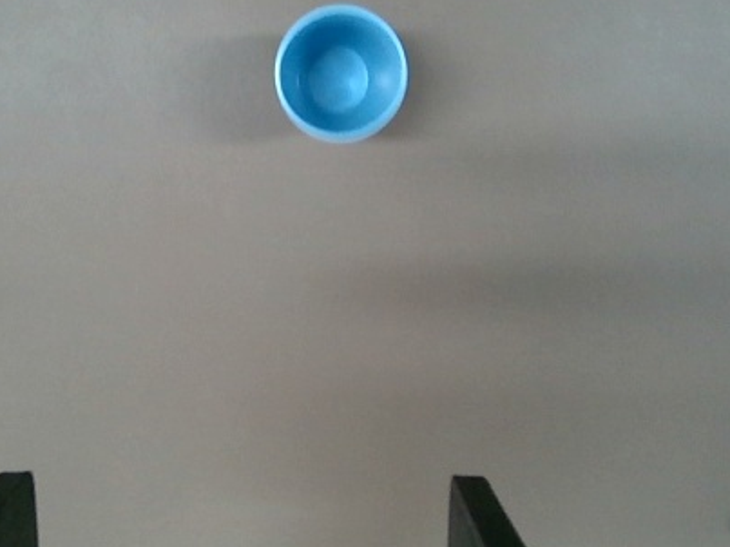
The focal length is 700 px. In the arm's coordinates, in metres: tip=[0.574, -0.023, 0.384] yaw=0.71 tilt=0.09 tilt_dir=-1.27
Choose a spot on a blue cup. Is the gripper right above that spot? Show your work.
Blue cup: pixel (343, 71)
Spot straight below the gripper: (290, 248)
Error right in the image: about 0.040 m
Error up in the image: about 0.131 m
Image right, in the arm's axes = (cos(yaw), sin(yaw)) = (cos(0.71), sin(0.71)) = (0.758, 0.652)
Image up, in the arm's axes = (-sin(yaw), cos(yaw)) = (-0.652, 0.758)
Move = error right * image right + error up * image up = 0.040 * (0.758, 0.652) + 0.131 * (-0.652, 0.758) = (-0.055, 0.125) m
Target = tip + move = (0.574, -0.023) + (-0.055, 0.125) = (0.519, 0.102) m
Length of the move = sqrt((-0.055)^2 + 0.125^2) = 0.137 m
Lined up (within 0.02 m)? 0.137 >= 0.02, so no
